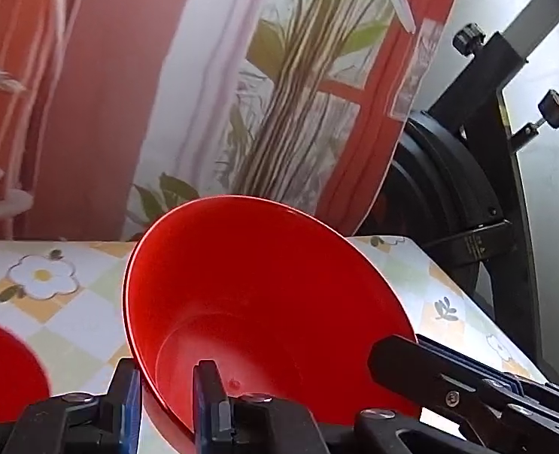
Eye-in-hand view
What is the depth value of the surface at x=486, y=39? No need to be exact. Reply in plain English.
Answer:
The camera is 32 inches from the surface at x=486, y=39.
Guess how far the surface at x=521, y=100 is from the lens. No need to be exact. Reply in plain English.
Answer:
Its depth is about 34 inches.
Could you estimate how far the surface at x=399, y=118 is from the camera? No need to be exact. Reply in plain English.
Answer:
Close to 31 inches.
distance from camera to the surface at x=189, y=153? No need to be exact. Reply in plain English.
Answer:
It's roughly 25 inches from the lens.
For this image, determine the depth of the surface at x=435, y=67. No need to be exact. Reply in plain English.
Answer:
It's 36 inches away.
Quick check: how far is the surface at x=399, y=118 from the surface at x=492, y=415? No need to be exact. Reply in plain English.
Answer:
27 inches
